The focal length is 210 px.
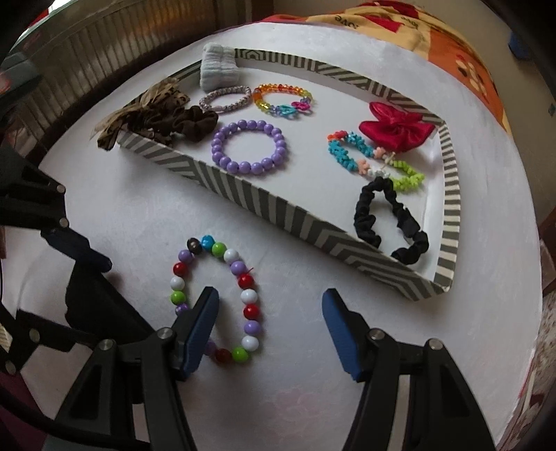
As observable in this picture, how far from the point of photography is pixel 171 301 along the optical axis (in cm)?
11.8

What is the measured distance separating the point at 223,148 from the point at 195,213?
6.7cm

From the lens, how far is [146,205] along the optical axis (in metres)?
0.152

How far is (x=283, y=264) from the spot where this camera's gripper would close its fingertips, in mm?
21

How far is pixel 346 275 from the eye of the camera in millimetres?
130

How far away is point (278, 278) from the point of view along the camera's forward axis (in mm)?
130

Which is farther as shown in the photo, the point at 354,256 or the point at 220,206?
the point at 220,206

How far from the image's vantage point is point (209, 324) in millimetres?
98

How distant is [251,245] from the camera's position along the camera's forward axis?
13.8 centimetres

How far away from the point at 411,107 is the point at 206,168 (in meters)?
0.254

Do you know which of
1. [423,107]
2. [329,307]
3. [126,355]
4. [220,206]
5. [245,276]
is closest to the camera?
[126,355]

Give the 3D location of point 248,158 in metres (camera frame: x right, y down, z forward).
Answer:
(-0.016, -0.065, 0.168)

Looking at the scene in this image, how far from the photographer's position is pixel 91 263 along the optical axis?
0.109 metres

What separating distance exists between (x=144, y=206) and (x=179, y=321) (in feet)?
0.365

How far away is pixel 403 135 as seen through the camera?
0.510ft

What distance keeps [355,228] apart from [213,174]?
0.327ft

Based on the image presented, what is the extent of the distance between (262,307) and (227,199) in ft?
0.263

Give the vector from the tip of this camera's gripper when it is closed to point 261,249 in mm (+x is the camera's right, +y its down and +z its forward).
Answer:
(-6, -28, 8)

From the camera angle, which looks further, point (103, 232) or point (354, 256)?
point (103, 232)

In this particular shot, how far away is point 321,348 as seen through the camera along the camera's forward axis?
0.369 ft

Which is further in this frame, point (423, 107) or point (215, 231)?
point (423, 107)

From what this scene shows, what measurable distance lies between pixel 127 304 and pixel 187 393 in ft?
0.226

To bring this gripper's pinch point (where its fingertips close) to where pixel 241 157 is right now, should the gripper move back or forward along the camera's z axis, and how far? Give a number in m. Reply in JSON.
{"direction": "forward", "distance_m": 0.039}

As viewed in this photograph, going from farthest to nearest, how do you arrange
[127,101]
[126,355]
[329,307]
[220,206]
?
[127,101] → [220,206] → [329,307] → [126,355]

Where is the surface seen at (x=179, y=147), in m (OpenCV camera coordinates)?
(-0.084, -0.085, 0.177)

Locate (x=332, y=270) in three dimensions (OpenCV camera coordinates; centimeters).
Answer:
(4.1, 2.2, 13.1)

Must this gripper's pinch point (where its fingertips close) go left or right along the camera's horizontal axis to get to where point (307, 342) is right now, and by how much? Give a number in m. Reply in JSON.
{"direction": "right", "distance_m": 0.022}
